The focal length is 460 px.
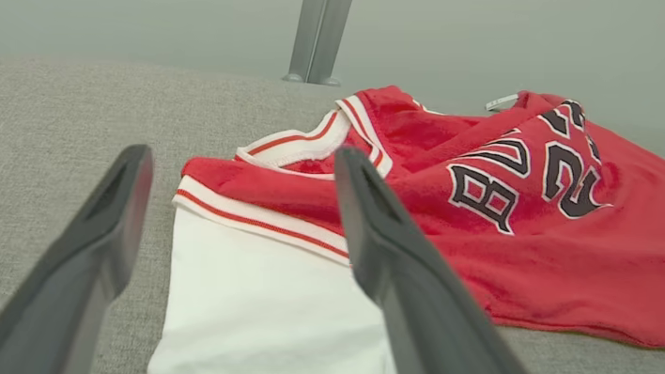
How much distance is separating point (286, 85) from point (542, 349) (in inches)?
10.94

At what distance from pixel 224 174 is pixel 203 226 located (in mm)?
32

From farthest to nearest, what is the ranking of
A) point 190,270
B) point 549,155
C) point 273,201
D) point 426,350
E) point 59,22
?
point 59,22 → point 549,155 → point 273,201 → point 190,270 → point 426,350

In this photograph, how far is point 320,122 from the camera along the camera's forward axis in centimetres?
36.4

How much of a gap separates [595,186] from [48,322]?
387 mm

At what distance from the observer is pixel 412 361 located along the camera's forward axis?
7.5 centimetres

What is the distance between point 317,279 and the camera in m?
0.229

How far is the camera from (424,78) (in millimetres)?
796

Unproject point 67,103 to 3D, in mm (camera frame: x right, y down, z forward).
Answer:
(-198, -61, 309)

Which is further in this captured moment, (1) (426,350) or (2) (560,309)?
(2) (560,309)

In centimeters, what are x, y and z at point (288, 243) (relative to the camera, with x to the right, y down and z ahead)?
(-2.3, 2.9, 24.2)

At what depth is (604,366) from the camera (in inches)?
9.95

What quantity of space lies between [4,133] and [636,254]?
1.299 feet

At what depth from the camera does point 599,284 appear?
28.6cm

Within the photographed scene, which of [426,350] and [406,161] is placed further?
[406,161]

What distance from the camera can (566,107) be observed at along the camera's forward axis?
343 millimetres

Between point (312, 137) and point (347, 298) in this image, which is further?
point (312, 137)

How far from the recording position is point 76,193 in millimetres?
240

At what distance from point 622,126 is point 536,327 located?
0.371 metres

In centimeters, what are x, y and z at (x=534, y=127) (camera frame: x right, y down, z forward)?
(12.4, -3.9, 31.6)

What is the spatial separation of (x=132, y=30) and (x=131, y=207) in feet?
2.214

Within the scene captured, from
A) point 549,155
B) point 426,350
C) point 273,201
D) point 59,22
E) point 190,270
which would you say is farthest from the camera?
point 59,22

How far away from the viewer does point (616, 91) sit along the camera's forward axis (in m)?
0.878
